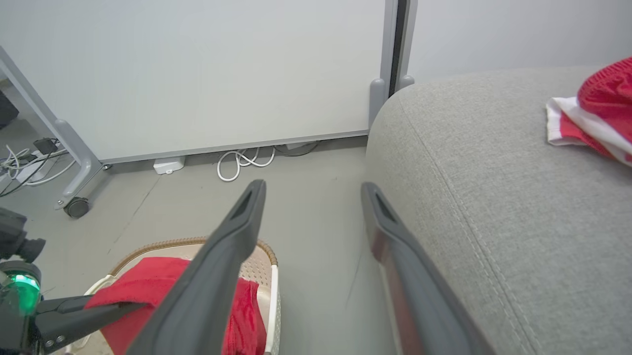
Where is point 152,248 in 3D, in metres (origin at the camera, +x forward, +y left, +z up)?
(0.417, 0.285, -0.130)

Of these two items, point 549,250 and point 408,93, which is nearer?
point 549,250

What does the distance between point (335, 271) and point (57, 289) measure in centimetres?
66.8

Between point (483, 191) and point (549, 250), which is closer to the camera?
point (549, 250)

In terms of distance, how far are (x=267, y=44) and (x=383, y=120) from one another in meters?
0.385

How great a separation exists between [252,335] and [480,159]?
346 millimetres

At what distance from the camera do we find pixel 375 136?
0.411 metres

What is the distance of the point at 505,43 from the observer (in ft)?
1.953

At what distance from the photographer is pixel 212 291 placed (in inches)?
2.45

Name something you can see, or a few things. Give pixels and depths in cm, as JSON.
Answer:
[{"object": "partition panel", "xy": [222, 73], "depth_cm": 62.9}]

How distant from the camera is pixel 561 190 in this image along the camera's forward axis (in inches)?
6.93

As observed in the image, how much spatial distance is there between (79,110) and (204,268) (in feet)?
3.022

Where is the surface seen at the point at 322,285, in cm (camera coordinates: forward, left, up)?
(49.7, -1.7, -22.9)

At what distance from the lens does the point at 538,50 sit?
1.989ft

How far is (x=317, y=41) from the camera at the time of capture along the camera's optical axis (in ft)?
1.927

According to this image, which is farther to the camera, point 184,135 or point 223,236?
point 184,135

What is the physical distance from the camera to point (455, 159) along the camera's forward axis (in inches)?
9.36

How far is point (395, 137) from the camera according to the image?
0.329 m
